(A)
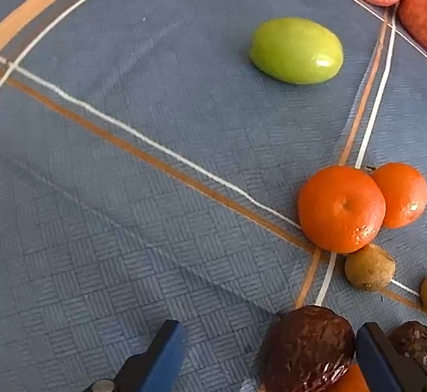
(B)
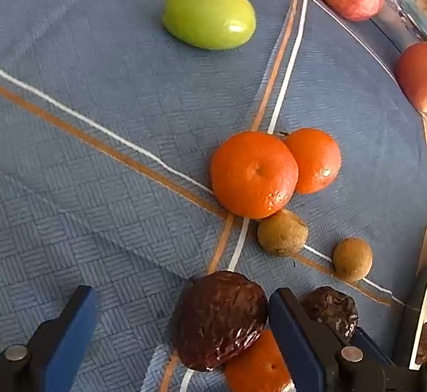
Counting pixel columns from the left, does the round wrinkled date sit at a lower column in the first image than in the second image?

no

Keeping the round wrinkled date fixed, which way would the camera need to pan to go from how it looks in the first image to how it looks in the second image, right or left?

right

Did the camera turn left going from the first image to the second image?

no

